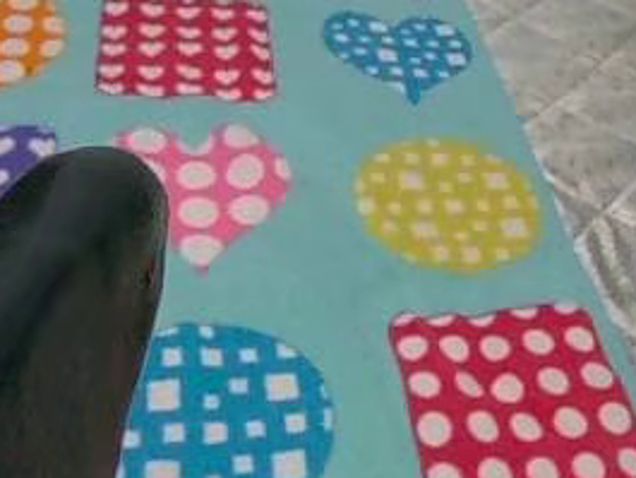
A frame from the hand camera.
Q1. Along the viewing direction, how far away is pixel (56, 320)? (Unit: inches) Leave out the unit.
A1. 2.9

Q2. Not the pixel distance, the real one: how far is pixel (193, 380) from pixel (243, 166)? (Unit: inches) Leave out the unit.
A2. 7.2

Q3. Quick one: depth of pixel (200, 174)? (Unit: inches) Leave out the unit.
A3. 26.5

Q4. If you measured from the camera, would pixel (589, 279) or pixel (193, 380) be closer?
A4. pixel (193, 380)

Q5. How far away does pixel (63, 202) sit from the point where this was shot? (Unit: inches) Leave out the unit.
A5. 3.4

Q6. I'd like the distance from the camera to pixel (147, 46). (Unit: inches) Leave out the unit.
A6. 30.2

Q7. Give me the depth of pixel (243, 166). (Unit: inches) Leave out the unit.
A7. 26.9

